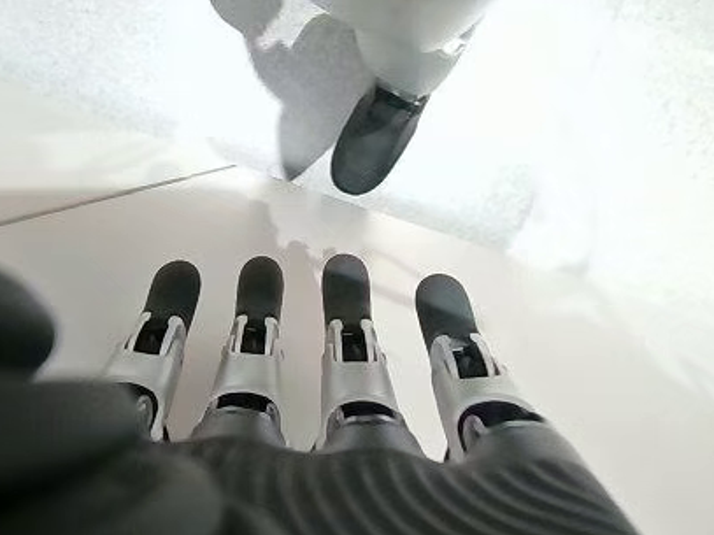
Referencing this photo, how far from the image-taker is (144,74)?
532 mm

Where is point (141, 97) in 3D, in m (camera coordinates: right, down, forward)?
(-0.222, -0.176, 0.537)

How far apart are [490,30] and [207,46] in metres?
0.271

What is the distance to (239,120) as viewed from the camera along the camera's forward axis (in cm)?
54.8

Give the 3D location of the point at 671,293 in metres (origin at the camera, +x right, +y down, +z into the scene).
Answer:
(0.301, 0.024, 0.617)

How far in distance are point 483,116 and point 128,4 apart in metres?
0.368

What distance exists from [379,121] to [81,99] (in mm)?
309

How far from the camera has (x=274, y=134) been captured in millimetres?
553

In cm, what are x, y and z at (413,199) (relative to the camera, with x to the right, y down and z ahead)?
(5.6, -7.1, 58.8)

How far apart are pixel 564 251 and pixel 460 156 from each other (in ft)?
0.464

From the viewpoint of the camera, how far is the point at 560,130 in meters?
0.575

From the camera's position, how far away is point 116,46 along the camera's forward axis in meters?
0.524

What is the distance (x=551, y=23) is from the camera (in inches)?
21.63

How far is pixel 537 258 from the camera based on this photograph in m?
0.606

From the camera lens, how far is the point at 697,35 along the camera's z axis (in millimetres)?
557

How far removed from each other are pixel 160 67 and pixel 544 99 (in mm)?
378

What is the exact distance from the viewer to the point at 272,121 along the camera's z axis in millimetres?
551

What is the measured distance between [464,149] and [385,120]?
0.091 metres
